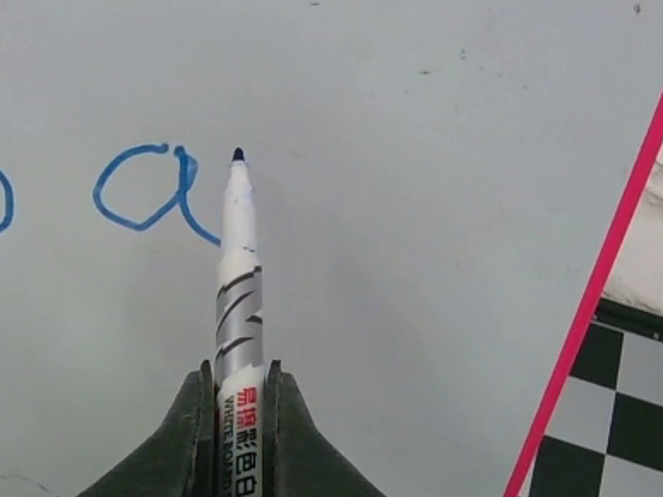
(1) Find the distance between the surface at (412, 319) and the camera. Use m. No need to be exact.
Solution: 0.26
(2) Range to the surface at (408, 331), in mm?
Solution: 263
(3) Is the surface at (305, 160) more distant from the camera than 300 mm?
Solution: no
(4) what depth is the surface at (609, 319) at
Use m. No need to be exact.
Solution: 0.39
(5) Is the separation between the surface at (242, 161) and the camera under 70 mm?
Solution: no
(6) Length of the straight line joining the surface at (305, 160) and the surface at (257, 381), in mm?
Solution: 119
